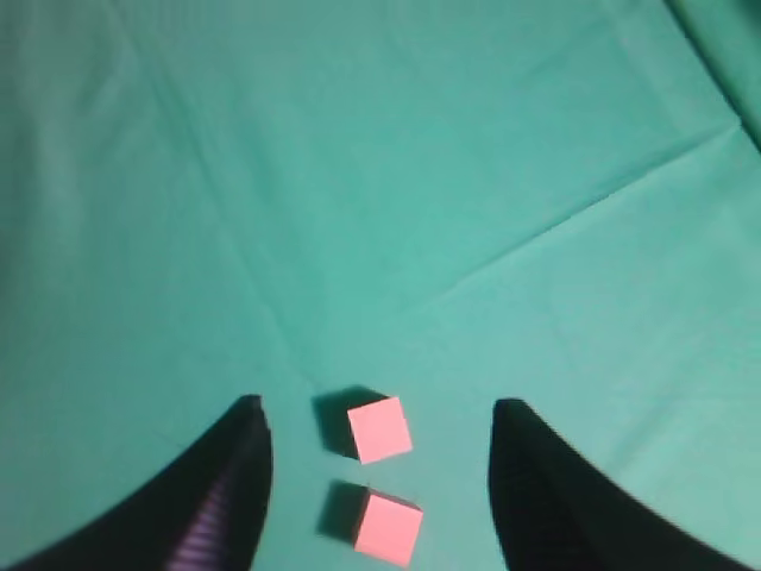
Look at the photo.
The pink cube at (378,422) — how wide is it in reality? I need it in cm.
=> around 3.2 centimetres
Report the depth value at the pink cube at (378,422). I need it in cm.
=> around 33.9 centimetres
